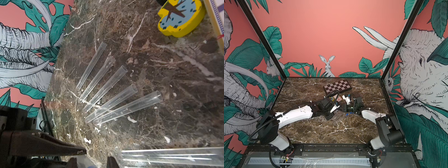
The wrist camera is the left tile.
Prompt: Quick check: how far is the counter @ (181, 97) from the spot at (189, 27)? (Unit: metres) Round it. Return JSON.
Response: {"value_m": 0.08}

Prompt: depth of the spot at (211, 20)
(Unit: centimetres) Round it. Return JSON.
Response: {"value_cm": 16}

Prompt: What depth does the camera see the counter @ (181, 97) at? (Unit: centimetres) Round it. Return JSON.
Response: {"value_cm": 17}

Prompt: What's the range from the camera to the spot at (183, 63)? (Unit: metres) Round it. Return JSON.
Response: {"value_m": 0.18}

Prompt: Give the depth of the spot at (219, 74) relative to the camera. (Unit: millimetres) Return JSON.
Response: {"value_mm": 153}

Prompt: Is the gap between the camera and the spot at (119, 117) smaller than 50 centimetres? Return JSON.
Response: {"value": true}

